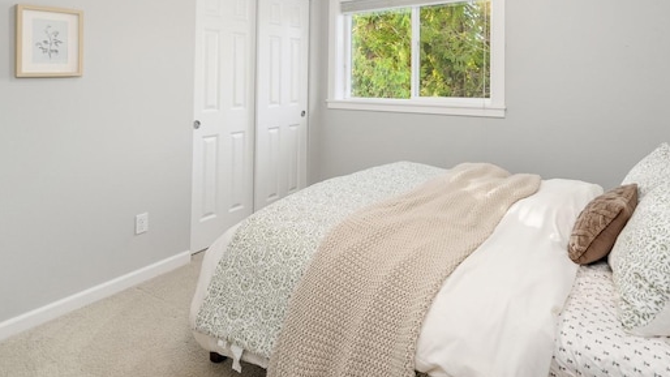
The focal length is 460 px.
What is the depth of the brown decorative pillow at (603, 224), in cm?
161.8
